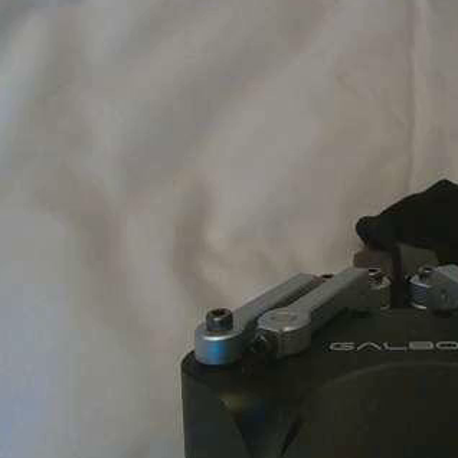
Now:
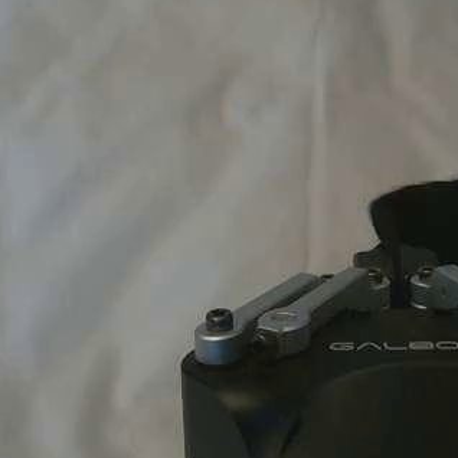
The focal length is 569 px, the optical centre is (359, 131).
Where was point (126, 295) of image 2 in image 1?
[218, 135]
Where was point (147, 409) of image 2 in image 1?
[244, 253]
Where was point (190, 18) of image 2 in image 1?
out of view
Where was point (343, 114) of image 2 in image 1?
out of view
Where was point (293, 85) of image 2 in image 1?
out of view
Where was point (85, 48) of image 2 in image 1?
out of view
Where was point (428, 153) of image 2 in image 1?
out of view
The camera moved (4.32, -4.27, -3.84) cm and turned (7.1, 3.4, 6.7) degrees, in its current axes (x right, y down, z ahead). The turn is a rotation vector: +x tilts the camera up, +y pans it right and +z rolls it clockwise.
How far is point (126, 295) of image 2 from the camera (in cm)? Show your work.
Same point in image 1: (218, 135)
Lens distortion: small
Without the rotation = (218, 135) rotated by (-7.1, -3.4, -6.7) degrees = (186, 225)
Parallax in y = 225 − 295 = -70 px
Pixels from centre = 225 − 131 = 94 px
Depth = (focal length × move down − pixels from centre × move ahead) / parallax = (569 × (-4.27) − 94 × (-3.84)) / (-70) = (-2429.63 − (-360.96)) / (-70) = -2068.67 / (-70) = 29.6 cm
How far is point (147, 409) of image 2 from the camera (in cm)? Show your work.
Same point in image 1: (244, 253)
Lens distortion: small
Without the rotation = (244, 253) rotated by (-7.1, -3.4, -6.7) degrees = (224, 347)
Parallax in x = 224 − 147 = 77 px
Pixels from centre = 224 − 359 = -135 px
Depth = (focal length × move right − pixels from centre × move ahead) / parallax = (569 × 4.32 − (-135) × (-3.84)) / 77 = (2458.08 − 518.4) / 77 = 1939.68 / 77 = 25.2 cm
